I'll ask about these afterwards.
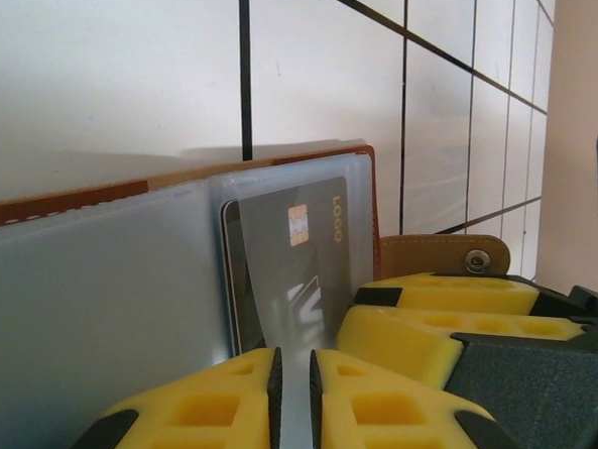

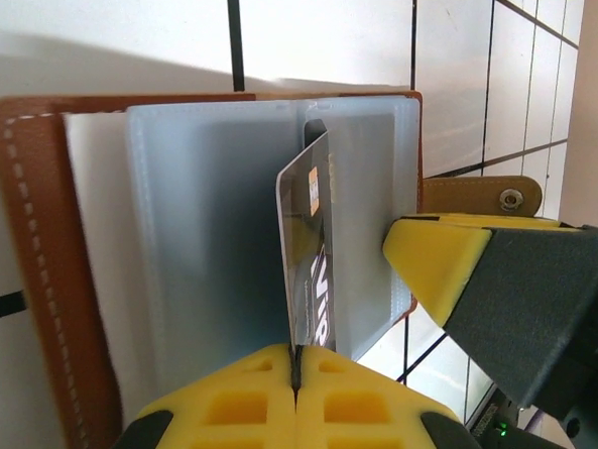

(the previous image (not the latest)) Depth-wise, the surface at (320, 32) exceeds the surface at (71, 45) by 58 mm.
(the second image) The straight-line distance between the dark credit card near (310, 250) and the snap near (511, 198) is 118 mm.
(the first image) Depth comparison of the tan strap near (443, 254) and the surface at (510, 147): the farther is the surface at (510, 147).
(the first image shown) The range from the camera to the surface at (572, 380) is 91 mm.
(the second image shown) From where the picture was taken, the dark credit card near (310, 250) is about 105 mm away.
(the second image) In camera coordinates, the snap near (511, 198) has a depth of 178 mm.
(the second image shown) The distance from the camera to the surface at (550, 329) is 120 mm.
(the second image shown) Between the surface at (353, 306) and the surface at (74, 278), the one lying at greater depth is the surface at (353, 306).
